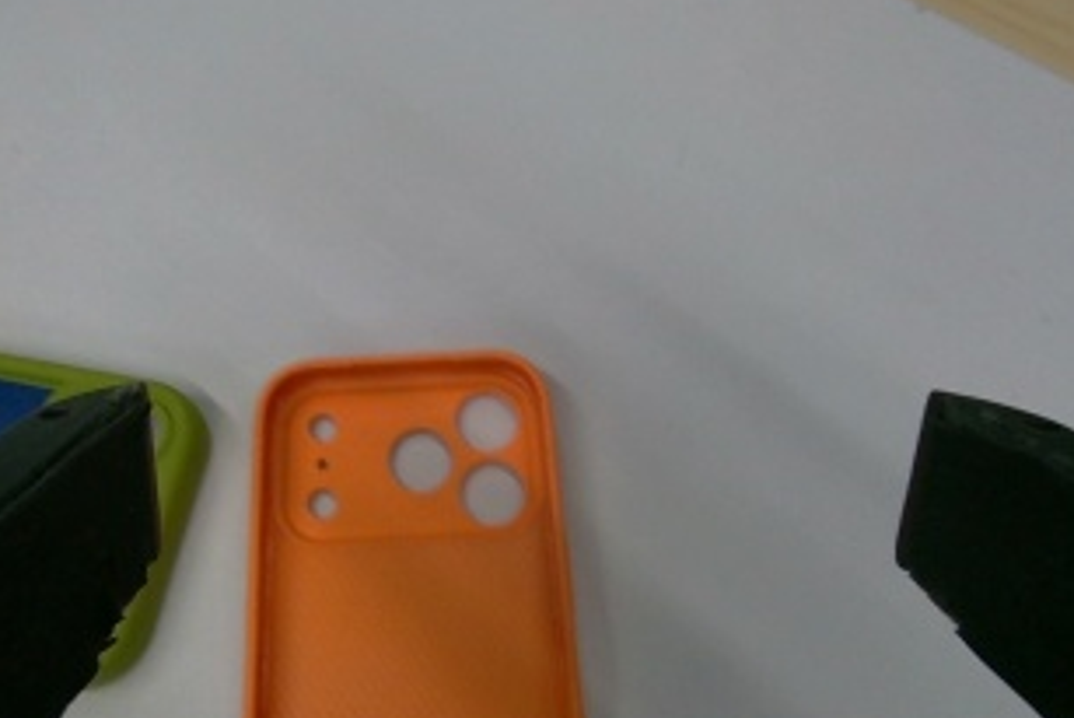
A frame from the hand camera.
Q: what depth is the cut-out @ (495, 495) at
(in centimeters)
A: approx. 19.4 cm
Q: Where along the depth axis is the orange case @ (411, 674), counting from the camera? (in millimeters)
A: approx. 176 mm
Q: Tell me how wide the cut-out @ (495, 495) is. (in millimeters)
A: approx. 16 mm
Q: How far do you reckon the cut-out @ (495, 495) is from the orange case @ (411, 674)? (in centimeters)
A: approx. 4.7 cm
